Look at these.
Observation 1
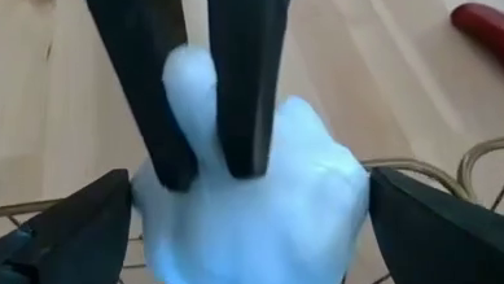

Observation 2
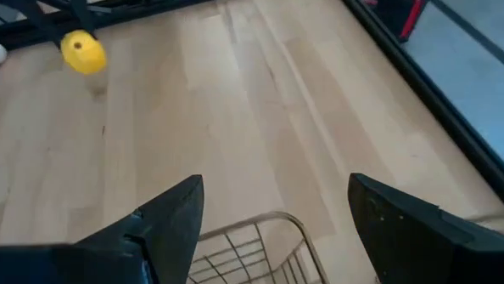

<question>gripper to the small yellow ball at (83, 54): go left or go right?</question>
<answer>left</answer>
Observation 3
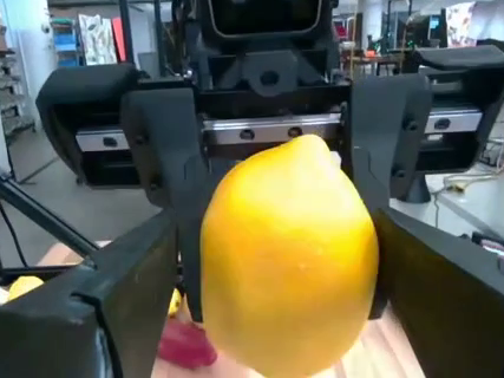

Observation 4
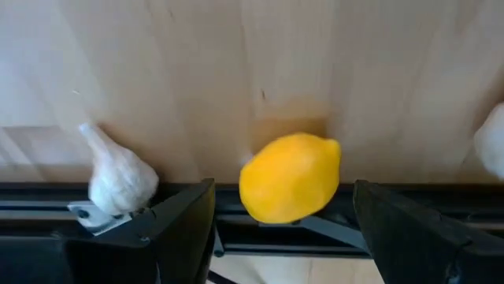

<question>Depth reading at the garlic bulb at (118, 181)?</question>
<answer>~17 cm</answer>
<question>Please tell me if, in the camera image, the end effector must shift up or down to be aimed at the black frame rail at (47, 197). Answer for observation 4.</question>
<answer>down</answer>
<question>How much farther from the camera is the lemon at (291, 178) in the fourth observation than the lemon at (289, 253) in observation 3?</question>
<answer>4 cm</answer>
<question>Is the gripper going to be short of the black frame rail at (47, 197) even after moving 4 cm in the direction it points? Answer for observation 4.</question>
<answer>yes</answer>
